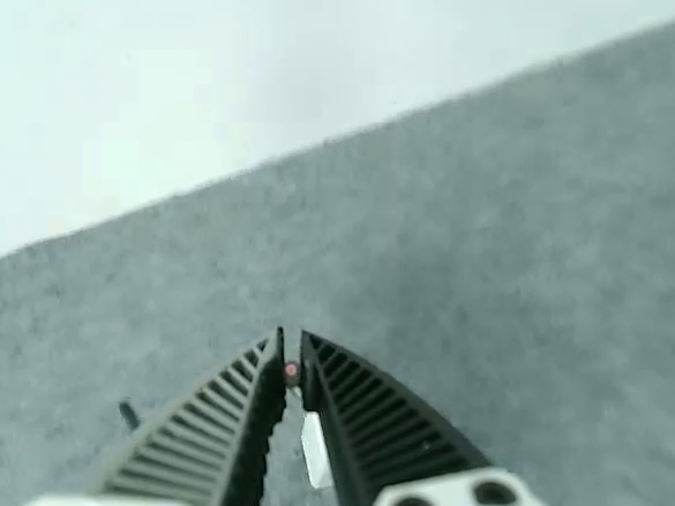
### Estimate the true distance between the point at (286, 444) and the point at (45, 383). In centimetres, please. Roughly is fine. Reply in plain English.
Between the point at (286, 444) and the point at (45, 383), the distance is 16 centimetres.

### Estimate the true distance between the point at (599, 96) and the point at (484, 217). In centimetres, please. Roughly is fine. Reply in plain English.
Between the point at (599, 96) and the point at (484, 217), the distance is 18 centimetres.

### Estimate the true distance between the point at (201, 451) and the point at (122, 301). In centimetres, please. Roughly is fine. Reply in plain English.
Between the point at (201, 451) and the point at (122, 301), the distance is 28 centimetres.

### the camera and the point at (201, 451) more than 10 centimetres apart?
No.

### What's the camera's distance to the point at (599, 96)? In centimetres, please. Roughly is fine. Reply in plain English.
The range from the camera to the point at (599, 96) is 41 centimetres.

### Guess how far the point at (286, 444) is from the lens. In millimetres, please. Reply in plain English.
From the lens, the point at (286, 444) is about 265 millimetres away.

